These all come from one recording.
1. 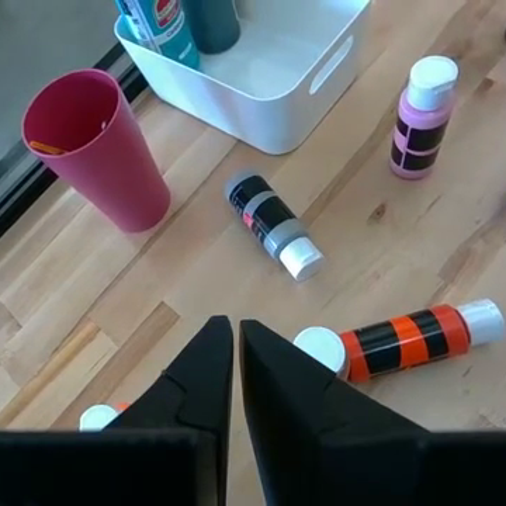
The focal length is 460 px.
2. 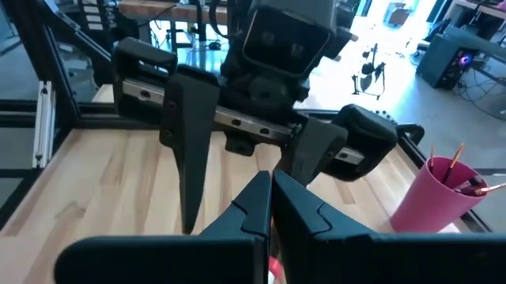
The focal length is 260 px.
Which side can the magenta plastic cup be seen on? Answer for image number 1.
left
